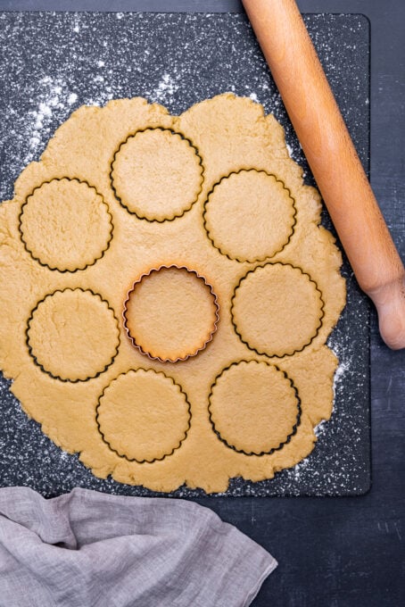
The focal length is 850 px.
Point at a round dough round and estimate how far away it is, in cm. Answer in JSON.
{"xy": [144, 415], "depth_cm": 70.5}
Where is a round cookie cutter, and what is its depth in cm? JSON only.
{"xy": [212, 327], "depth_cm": 70.1}
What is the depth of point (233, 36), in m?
0.715
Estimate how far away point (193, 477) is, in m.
0.706
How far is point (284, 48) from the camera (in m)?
0.682
